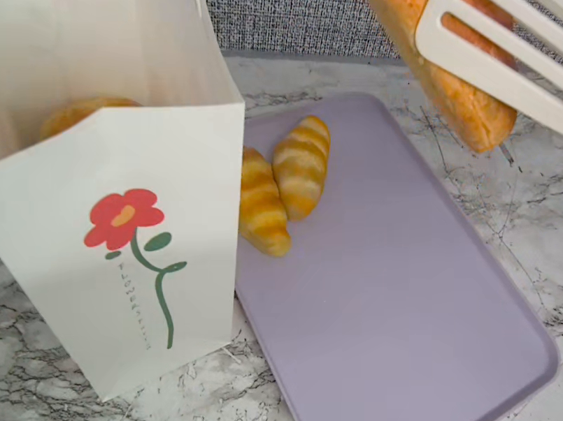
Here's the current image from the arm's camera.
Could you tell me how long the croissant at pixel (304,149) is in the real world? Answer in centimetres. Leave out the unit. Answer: 11.5
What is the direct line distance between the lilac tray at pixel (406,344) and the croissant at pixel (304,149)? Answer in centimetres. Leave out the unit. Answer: 21.0
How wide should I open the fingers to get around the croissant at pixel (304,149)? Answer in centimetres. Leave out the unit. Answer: 5.5
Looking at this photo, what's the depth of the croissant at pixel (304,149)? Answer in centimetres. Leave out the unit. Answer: 49.4
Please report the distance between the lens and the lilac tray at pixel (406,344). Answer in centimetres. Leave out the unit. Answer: 44.7
